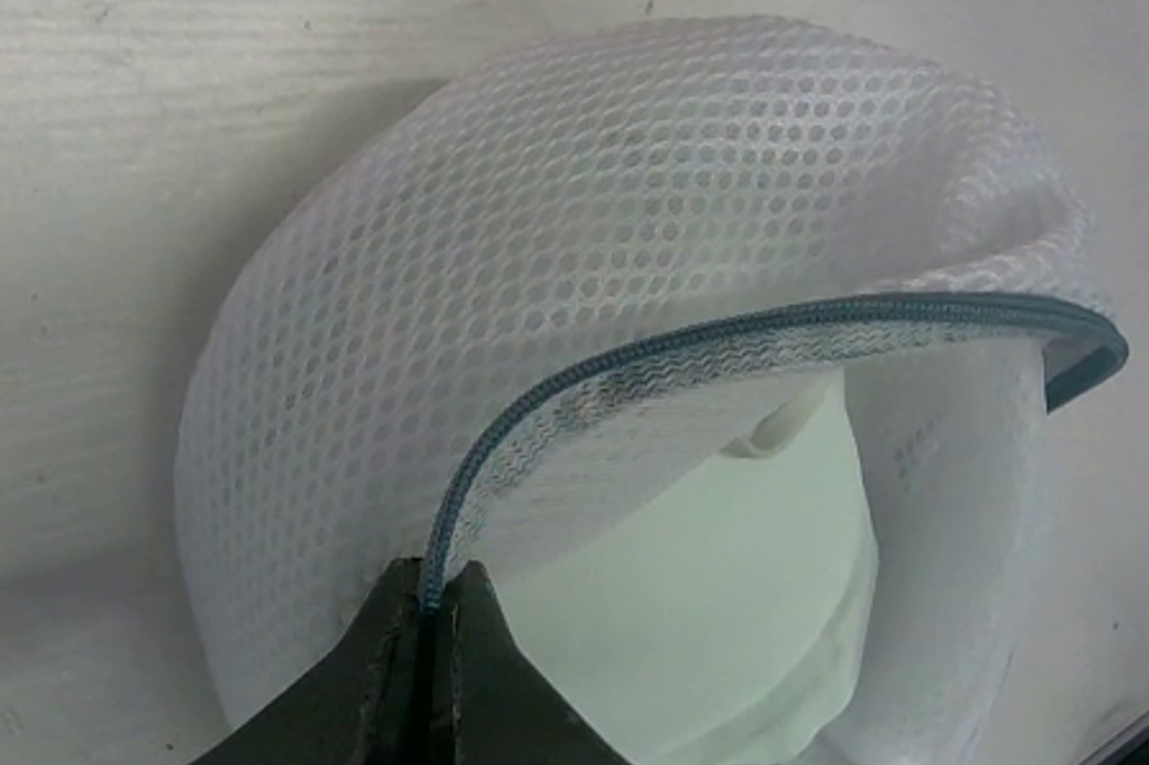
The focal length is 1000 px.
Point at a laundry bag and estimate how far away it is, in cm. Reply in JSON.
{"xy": [635, 231], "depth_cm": 14.8}
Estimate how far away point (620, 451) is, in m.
0.14
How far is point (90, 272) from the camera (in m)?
0.17
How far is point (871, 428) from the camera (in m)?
0.20
